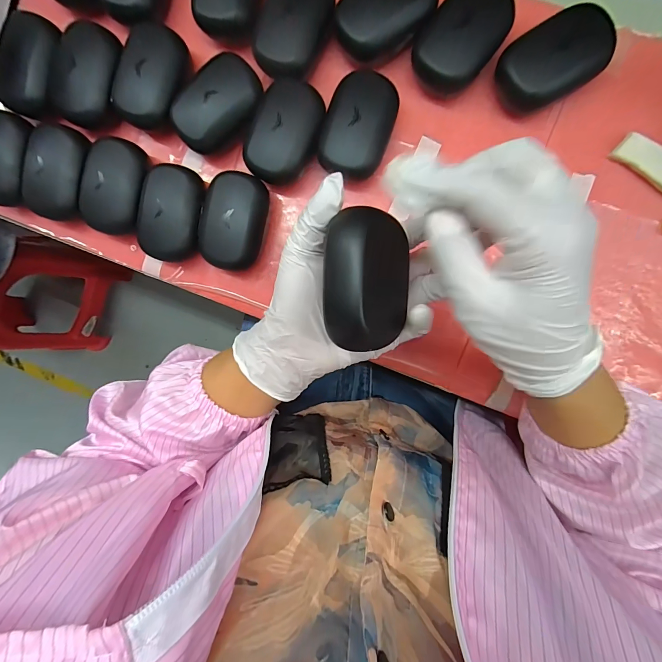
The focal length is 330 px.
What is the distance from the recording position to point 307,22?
0.277m

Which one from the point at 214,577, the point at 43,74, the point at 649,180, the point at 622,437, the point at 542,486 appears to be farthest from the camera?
the point at 43,74

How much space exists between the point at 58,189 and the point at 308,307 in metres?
0.292

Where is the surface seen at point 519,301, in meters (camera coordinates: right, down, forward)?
(0.086, -0.013, 0.147)

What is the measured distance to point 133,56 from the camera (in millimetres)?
295

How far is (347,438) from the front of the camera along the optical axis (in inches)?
9.52

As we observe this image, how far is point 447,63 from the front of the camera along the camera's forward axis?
26.7 cm

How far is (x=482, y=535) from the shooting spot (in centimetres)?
19.8

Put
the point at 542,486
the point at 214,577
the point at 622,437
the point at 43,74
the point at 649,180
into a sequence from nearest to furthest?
the point at 214,577 → the point at 622,437 → the point at 542,486 → the point at 649,180 → the point at 43,74

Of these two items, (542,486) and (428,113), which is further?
(428,113)

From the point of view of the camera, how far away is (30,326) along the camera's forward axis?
126.0cm

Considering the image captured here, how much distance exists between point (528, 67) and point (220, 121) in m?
0.255

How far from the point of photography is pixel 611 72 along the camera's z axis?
0.894ft

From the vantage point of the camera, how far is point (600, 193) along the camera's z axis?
27.7 cm

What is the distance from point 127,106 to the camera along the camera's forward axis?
11.99 inches

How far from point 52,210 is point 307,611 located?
0.399 meters

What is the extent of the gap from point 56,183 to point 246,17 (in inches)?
8.97

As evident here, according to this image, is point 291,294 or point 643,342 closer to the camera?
point 291,294

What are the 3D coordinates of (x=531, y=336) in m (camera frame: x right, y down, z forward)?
(0.094, 0.003, 0.151)

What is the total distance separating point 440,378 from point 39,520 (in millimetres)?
303

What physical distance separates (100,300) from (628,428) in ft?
4.300

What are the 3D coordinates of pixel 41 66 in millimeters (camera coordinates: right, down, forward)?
(-263, -241, 316)

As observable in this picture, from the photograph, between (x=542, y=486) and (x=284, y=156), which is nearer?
(x=542, y=486)
